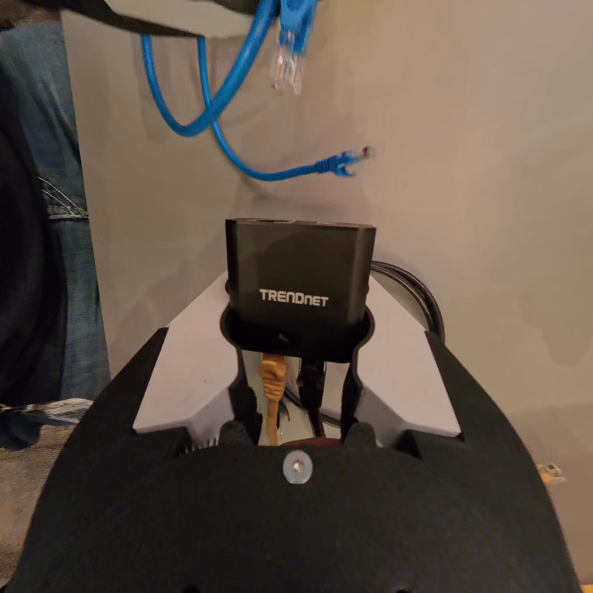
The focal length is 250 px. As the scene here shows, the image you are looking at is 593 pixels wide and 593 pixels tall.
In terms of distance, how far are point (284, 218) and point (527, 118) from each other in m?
0.201

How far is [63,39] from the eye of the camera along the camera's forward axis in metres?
0.261

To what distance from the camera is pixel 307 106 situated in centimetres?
21.6

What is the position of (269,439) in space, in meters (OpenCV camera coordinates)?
(-0.014, 0.074, 0.127)

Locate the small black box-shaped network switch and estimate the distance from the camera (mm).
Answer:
[300,269], 86 mm

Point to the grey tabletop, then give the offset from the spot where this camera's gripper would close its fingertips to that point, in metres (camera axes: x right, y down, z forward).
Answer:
[481, 160], offset (0.144, -0.091, 0.042)

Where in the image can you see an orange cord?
(272, 385)

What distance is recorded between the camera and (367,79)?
209 millimetres

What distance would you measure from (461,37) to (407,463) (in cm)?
30.5

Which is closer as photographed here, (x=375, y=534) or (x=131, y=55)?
(x=375, y=534)

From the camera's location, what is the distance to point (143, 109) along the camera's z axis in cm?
23.7

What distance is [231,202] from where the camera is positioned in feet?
0.731

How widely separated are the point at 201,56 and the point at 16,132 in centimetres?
20.3

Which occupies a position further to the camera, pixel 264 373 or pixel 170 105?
pixel 170 105

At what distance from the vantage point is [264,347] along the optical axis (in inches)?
3.87

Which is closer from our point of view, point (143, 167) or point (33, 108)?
point (143, 167)

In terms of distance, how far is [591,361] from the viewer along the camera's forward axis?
0.179 m

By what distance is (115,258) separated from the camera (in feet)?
0.777

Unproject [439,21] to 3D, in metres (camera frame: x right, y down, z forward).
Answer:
(0.116, -0.224, 0.202)

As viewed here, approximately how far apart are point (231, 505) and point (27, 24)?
0.471 meters
